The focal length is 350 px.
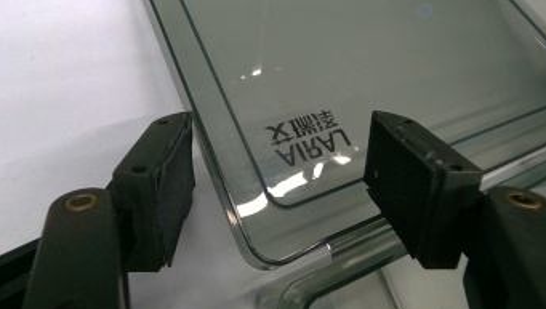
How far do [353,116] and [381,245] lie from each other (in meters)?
0.054

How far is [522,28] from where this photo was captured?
0.619ft

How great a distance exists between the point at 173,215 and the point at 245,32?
0.262 feet

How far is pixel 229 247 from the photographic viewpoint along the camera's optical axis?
11.3 centimetres

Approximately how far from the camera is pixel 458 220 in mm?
78

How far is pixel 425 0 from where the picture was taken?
173 millimetres

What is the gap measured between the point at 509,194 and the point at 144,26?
0.123 m

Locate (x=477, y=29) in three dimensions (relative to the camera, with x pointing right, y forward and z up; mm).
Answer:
(104, 177, 64)

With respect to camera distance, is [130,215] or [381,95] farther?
[381,95]

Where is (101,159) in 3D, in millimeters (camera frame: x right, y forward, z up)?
(-54, 107, -2)

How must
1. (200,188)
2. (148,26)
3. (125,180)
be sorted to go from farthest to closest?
(148,26), (200,188), (125,180)

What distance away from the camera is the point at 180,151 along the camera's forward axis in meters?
0.085

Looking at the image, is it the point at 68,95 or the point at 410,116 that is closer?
the point at 68,95

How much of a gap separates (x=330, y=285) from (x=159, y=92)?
8.4 centimetres

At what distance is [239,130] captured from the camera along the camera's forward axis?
0.103 m

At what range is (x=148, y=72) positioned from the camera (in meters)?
0.121

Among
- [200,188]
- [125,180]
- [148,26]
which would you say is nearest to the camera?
[125,180]

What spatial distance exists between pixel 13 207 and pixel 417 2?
0.187 m

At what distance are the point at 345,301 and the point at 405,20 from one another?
0.418 ft

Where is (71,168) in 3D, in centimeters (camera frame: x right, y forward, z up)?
(-6.2, 10.4, -0.4)

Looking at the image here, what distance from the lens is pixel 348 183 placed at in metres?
0.107

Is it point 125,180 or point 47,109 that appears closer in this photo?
point 125,180

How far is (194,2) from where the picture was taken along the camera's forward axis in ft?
0.424
